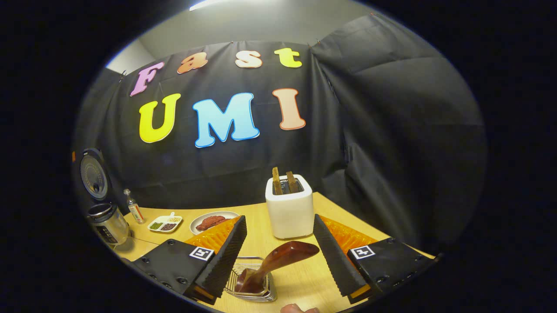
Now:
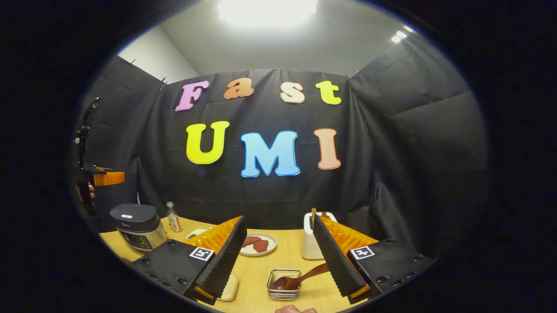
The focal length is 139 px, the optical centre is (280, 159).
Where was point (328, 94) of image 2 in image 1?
[288, 58]
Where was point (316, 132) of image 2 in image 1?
[274, 92]
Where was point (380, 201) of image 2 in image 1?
[356, 163]
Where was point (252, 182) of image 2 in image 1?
[208, 152]
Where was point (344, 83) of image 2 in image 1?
[305, 50]
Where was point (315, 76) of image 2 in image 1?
[274, 45]
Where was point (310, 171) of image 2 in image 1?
[271, 133]
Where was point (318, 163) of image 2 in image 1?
[279, 124]
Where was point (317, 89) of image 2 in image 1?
[276, 55]
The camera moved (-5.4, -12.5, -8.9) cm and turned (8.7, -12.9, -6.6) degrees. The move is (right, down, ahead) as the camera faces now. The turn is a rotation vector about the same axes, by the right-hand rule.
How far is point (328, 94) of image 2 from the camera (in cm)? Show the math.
In image 1: (288, 58)
Lens distortion: too large to triangulate
Depth by eye ≈ 99.9 cm
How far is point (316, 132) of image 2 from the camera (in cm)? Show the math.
In image 1: (274, 92)
Lens distortion: too large to triangulate
Depth by eye ≈ 90.5 cm
